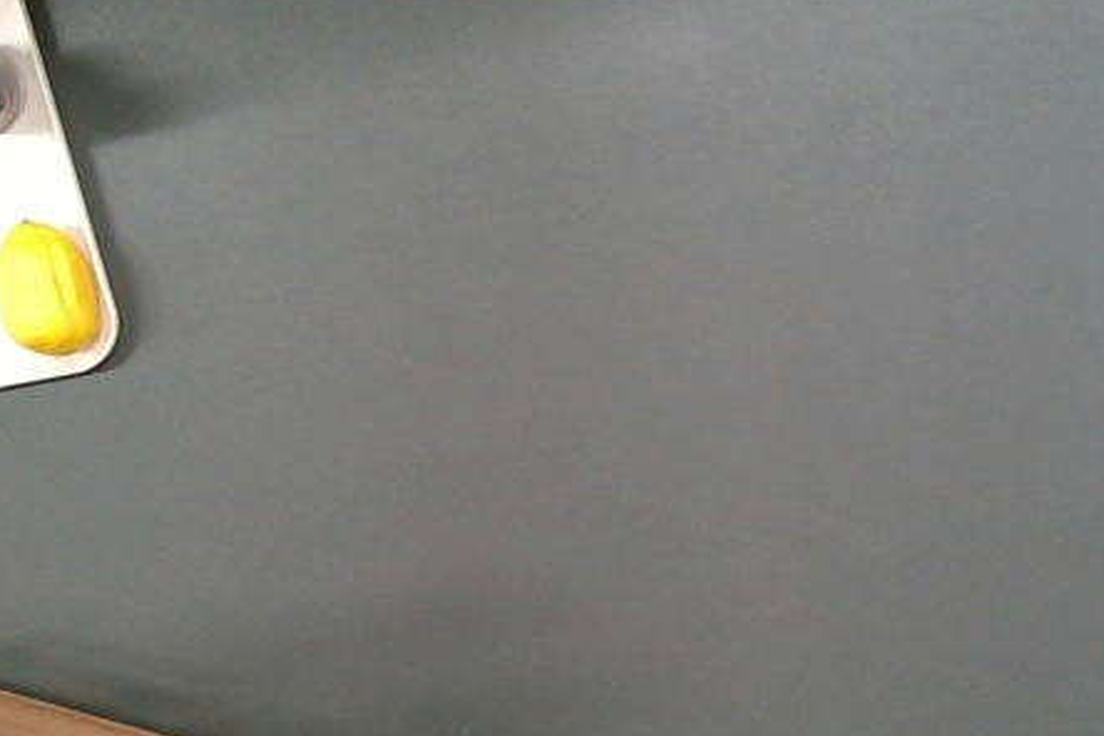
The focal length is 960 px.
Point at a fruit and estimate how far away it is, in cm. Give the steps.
Pixel: (46, 289)
Opposite edges: (46, 225), (46, 351)
Span in pixels = 351 - 225 = 126 px
Real span ≈ 7.8 cm
Distance = focal length × real span / span in pixels = 960 × 7.8 / 126 = 59.4 cm
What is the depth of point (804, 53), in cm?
60.4
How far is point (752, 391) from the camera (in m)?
0.652
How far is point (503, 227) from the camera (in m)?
0.622
